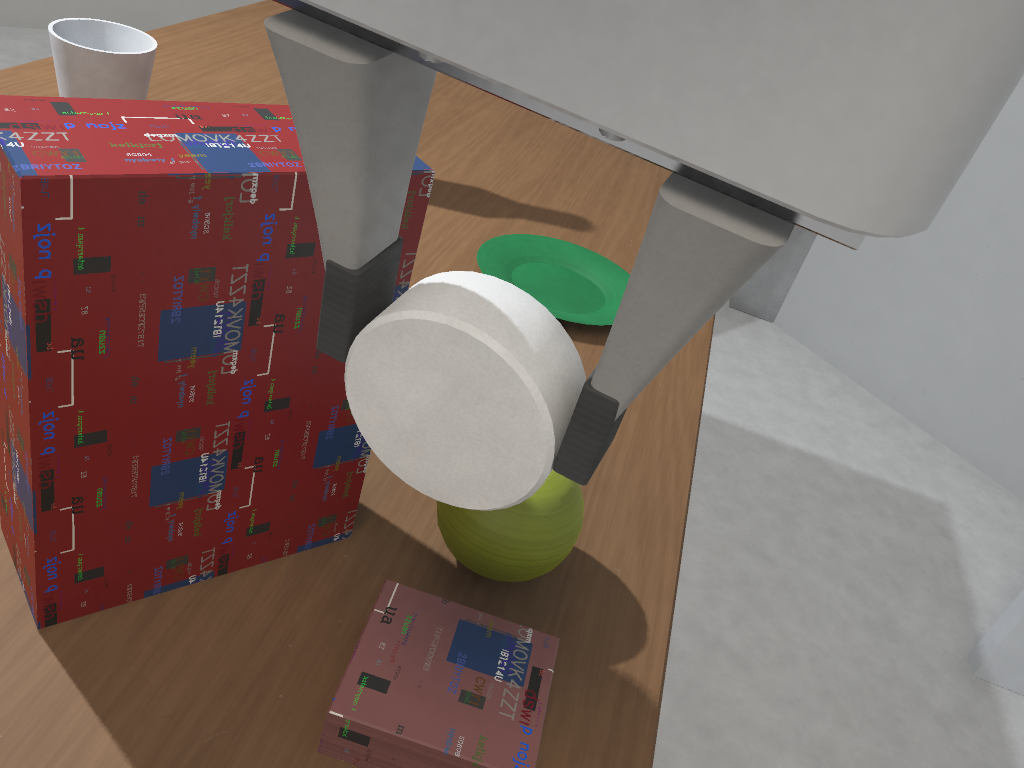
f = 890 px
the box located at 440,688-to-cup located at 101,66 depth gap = 329 millimetres
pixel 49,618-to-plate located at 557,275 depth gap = 403 millimetres
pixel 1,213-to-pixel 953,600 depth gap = 1682 millimetres
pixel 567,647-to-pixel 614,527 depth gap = 85 millimetres
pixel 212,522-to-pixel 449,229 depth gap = 407 millimetres
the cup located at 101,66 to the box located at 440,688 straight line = 578 millimetres
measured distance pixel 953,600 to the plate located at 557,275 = 1624 millimetres
